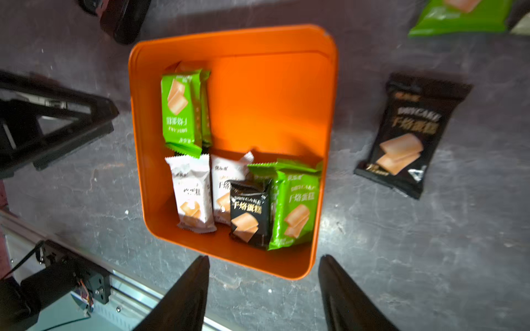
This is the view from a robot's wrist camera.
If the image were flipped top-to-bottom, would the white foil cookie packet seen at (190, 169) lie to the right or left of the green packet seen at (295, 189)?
left
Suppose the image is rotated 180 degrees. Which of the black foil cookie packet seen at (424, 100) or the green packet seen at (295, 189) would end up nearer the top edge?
the green packet
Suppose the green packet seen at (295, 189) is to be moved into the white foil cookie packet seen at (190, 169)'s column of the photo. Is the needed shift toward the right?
no
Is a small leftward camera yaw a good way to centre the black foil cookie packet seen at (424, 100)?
no
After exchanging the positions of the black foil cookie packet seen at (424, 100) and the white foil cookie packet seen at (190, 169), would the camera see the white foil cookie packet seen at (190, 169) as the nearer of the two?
yes
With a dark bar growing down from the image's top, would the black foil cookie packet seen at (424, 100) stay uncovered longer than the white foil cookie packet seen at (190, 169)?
no
